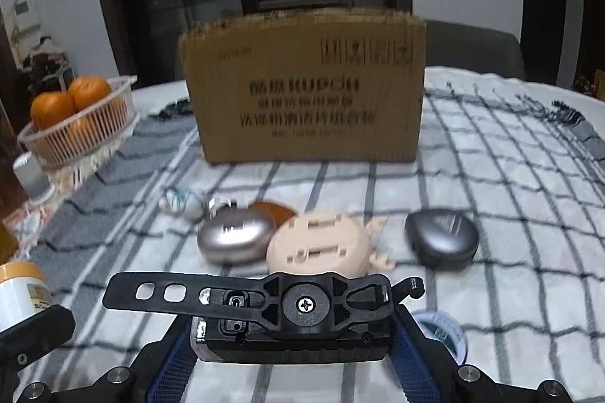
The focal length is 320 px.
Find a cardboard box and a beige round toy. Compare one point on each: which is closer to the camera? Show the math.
Cardboard box: pixel (320, 86), depth ≈ 26.6 cm
Beige round toy: pixel (311, 243), depth ≈ 20.2 cm
Compare the depths: 20.2 < 26.6
Closer: beige round toy
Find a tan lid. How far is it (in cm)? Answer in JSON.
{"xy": [28, 272], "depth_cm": 11.4}
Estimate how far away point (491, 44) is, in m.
0.572
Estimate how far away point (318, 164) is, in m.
0.329
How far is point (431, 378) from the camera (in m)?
0.072
